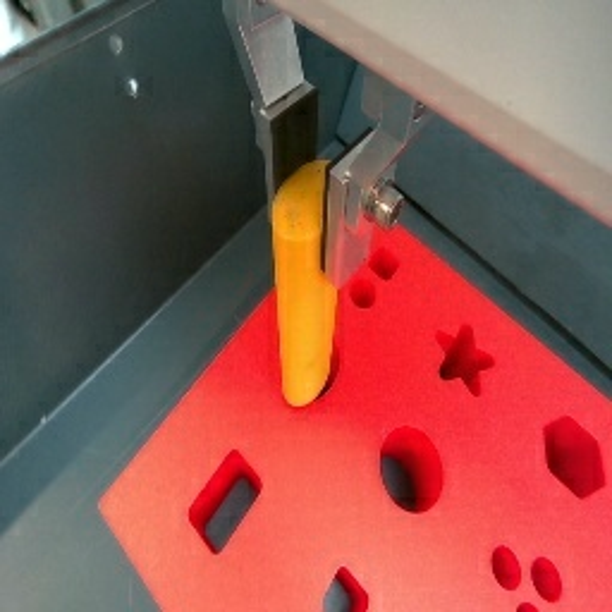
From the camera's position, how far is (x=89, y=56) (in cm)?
20.5

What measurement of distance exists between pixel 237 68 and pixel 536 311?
28.0 centimetres

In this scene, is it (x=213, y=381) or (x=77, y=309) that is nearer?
(x=213, y=381)

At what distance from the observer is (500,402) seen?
22.2 cm

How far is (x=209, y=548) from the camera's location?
186 mm

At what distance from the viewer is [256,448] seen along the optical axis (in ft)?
0.68

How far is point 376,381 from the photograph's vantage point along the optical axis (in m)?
0.23

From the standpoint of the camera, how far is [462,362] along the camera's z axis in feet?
0.82

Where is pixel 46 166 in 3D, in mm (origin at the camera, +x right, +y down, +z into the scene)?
(-141, -58, 206)

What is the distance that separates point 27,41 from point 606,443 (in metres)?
0.36

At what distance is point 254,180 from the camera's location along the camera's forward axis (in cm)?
32.4

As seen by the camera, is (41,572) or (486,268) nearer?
(41,572)

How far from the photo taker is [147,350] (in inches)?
11.03

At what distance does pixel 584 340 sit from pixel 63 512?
38.5cm

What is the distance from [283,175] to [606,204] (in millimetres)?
105

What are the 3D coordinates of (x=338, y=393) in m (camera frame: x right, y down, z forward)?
(0.023, 0.039, 0.221)

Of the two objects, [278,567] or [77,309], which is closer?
[278,567]

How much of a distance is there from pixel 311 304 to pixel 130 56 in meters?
0.17

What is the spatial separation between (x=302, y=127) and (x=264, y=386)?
0.12 meters

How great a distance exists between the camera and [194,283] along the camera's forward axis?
0.31 meters

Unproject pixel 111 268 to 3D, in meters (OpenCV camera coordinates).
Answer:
(-0.129, -0.019, 0.255)

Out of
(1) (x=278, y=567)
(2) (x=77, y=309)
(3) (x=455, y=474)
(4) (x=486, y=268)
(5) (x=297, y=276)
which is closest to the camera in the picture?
(5) (x=297, y=276)

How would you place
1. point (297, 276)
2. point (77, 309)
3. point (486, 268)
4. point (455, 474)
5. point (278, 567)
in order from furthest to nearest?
point (486, 268) > point (77, 309) > point (455, 474) > point (278, 567) > point (297, 276)
